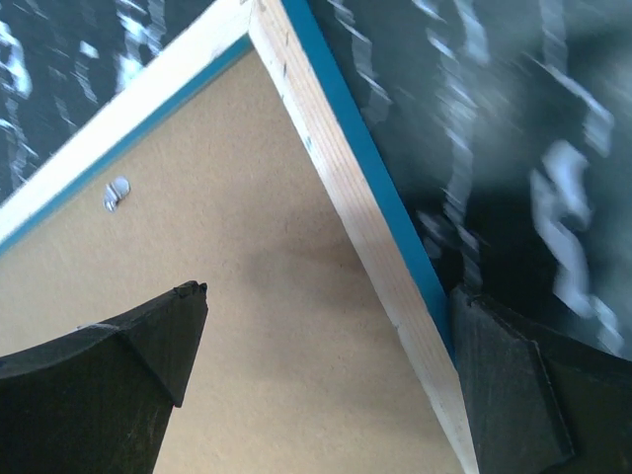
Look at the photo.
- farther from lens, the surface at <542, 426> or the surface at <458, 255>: surface at <458, 255>
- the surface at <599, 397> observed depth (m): 0.059
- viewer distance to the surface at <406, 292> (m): 0.137
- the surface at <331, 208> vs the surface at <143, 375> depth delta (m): 0.047
